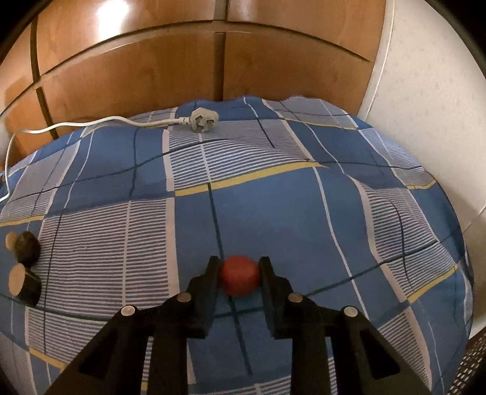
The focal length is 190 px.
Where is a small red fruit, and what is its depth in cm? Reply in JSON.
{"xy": [239, 274], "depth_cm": 10.0}
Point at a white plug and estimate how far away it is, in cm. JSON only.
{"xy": [203, 120], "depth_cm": 22.1}
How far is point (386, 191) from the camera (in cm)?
19.1
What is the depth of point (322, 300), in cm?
11.4
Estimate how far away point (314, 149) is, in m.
0.231
